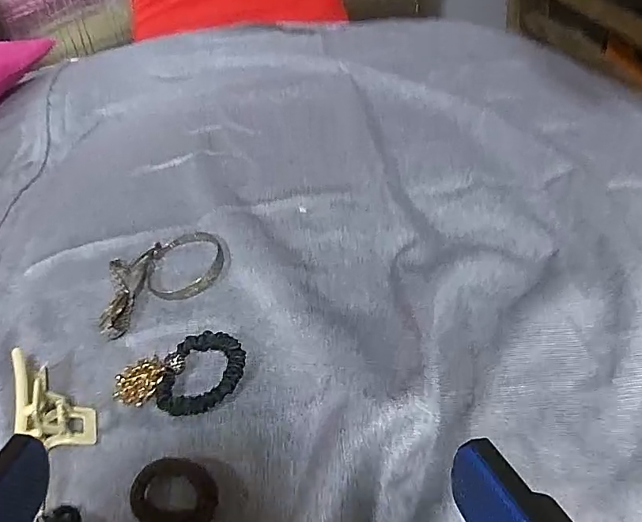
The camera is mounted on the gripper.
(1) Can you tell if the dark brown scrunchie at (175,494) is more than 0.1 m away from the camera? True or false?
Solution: true
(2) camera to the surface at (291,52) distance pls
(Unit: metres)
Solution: 0.642
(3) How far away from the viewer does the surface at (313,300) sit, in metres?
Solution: 0.300
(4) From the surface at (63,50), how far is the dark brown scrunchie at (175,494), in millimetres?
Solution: 1116
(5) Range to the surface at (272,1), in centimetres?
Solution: 76.8
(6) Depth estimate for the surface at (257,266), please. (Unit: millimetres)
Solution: 331
